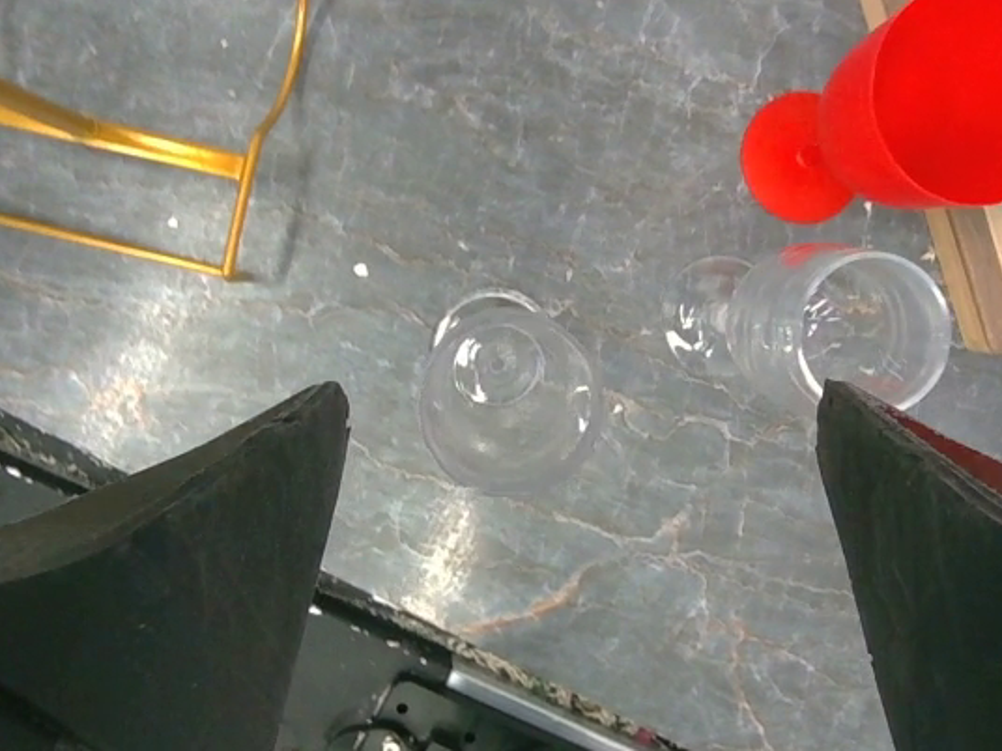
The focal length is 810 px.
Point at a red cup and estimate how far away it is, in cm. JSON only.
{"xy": [935, 129], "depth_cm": 34.7}
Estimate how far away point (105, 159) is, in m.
0.41
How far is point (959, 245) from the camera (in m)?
0.45
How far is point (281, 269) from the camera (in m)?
0.42
